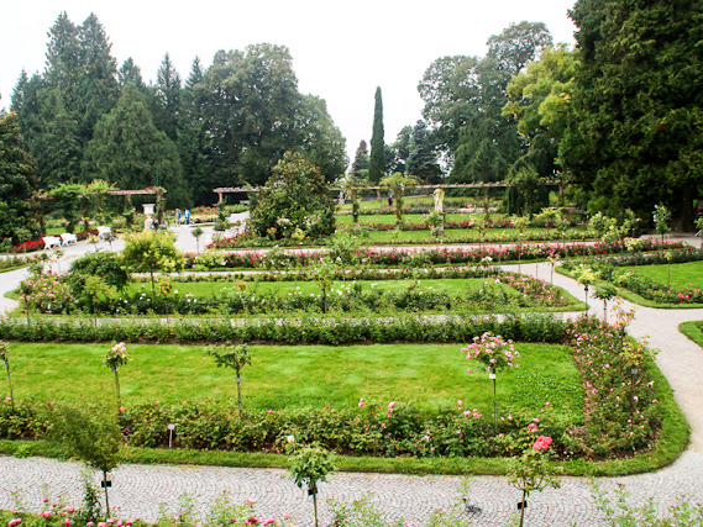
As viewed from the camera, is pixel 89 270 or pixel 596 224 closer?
pixel 89 270

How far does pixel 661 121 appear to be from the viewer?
17.9m

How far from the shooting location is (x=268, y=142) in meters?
42.4

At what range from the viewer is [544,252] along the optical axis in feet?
54.3

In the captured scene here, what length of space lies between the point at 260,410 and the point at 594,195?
1893 centimetres

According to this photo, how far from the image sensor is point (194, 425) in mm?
6377

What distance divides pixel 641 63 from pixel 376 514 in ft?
64.8

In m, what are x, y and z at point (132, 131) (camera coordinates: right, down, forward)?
(-14.86, -8.98, 35.74)

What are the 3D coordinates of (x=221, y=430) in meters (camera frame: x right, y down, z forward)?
(-1.55, 1.99, 6.32)

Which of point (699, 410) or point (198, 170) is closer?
point (699, 410)

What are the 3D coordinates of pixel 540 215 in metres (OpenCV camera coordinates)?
(8.29, -2.11, 23.59)

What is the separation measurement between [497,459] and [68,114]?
40226 millimetres

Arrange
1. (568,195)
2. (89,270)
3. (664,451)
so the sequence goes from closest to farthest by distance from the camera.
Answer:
(664,451) → (89,270) → (568,195)

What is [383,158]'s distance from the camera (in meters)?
46.5

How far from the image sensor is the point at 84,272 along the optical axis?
1247 centimetres

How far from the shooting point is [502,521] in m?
4.77

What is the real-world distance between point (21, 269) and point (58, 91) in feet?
79.1

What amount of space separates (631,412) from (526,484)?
292 centimetres

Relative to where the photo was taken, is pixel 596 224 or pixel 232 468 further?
pixel 596 224

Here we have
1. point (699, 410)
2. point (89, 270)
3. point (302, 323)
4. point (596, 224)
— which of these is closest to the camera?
point (699, 410)

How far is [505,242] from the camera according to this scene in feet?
63.9

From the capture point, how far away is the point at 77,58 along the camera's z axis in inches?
1586

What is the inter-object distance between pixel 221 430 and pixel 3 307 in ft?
31.4
